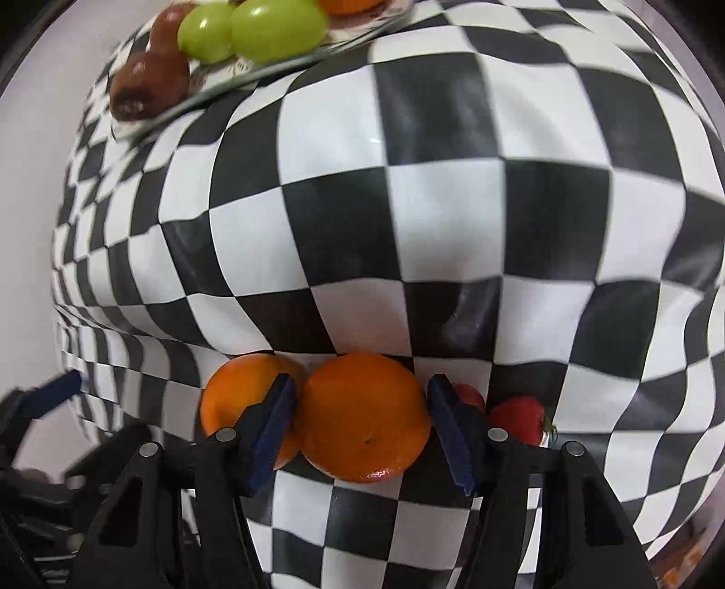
Question: Quick one: depth of the point at (520, 334)? No need to be exact. Spell it out.
Answer: ten centimetres

Question: Tell me how far into the scene the point at (398, 78) sits, measured from the camera. No need to be exact. Spell it out.
Answer: seven centimetres

Question: As seen in the photo, which lies farther from the camera: the point at (349, 77) or the point at (255, 249)?
Answer: the point at (255, 249)

Question: From the viewpoint of this shot, is the point at (355, 267) under 23 centimetres away? True or false?
Answer: true

Question: How much distance lies between the point at (255, 415) and the point at (434, 240), point to point? No need to be exact. Spell it out.
Answer: nine centimetres

Question: Is the point at (434, 240) more than 20 centimetres from where the picture was taken? True or false?
Answer: false

Question: Camera distance of the point at (255, 415)? No need to be exact. Spell it out.
Answer: nine centimetres

